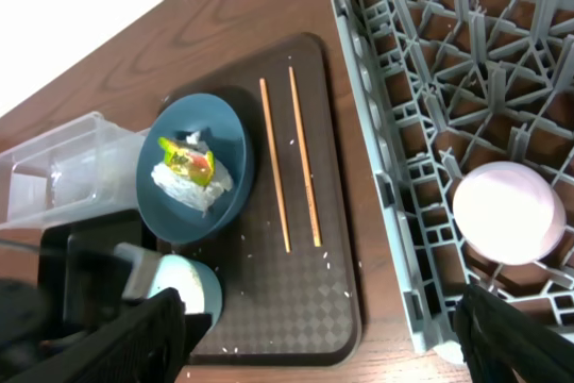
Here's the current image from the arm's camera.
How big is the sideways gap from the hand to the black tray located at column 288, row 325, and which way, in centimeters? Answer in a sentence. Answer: Relative to the jaws, the side-to-side position of the black tray located at column 288, row 325 is 3.2 cm to the left.
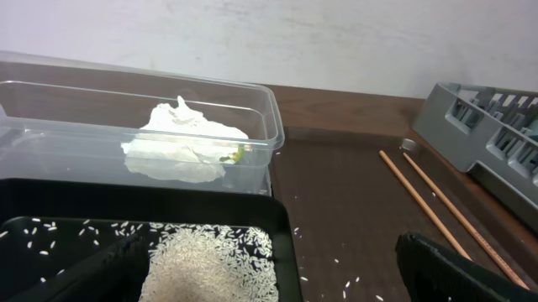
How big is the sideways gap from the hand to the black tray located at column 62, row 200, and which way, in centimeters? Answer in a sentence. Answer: Relative to the jaws, the side-to-side position of the black tray located at column 62, row 200 is 19.2 cm to the left.
